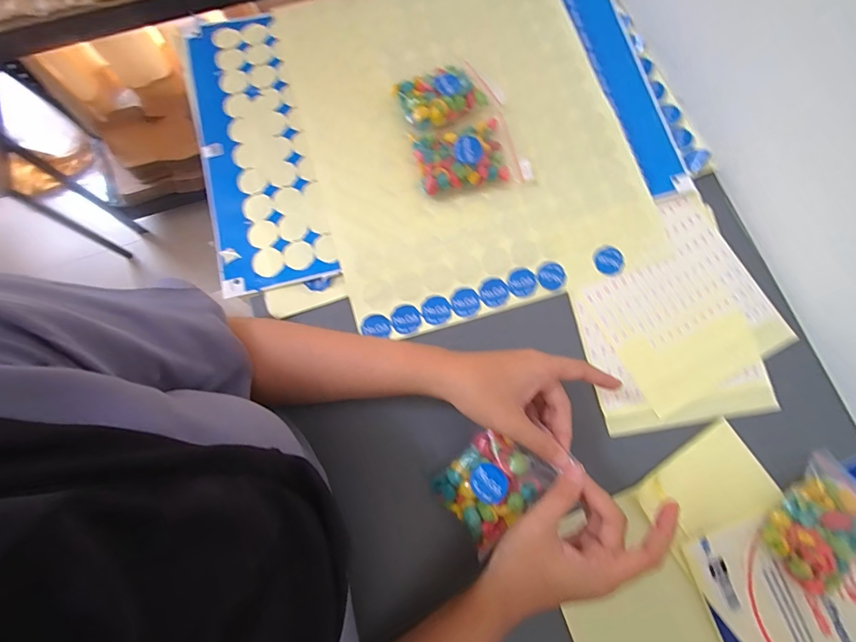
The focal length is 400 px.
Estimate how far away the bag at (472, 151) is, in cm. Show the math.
Endpoints: (423, 187), (527, 160)
Actual size ≈ 10.8 cm
Size in the image = √((527 - 423)² + (187 - 160)²) = 107 px
Distance from the camera = focal length · actual size / size in the image = 400 · 10.8 / 107 = 40.4 cm
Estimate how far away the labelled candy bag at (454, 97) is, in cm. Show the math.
Endpoints: (404, 118), (487, 84)
Actual size ≈ 9.3 cm
Size in the image = √((487 - 404)² + (118 - 84)²) = 90 px
Distance from the camera = focal length · actual size / size in the image = 400 · 9.3 / 90 = 41.3 cm
